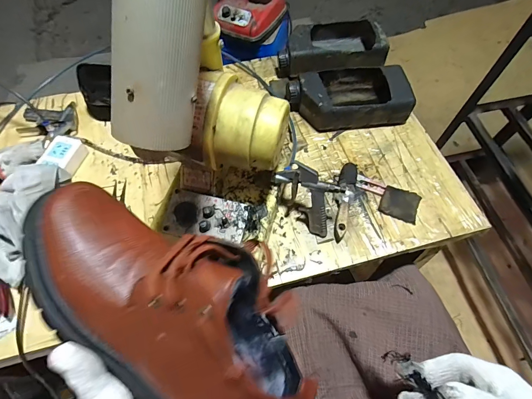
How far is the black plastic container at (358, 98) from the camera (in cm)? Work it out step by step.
Edge pixels: (289, 103), (414, 93)
Actual size across the view ≈ 24.4 cm
Size in the image = √((414 − 289)² + (103 − 93)²) = 125 px
Focal length ≈ 320 px
Depth = focal length × actual size / size in the image = 320 × 24.4 / 125 = 62.5 cm
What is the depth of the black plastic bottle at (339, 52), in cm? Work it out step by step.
Edge pixels: (277, 56), (388, 42)
Actual size across the view ≈ 24.0 cm
Size in the image = √((388 − 277)² + (56 − 42)²) = 112 px
Depth = focal length × actual size / size in the image = 320 × 24.0 / 112 = 68.6 cm
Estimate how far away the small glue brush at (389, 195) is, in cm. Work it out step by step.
Edge pixels: (338, 175), (416, 213)
Actual size across the view ≈ 14.9 cm
Size in the image = √((416 − 338)² + (213 − 175)²) = 87 px
Depth = focal length × actual size / size in the image = 320 × 14.9 / 87 = 54.8 cm
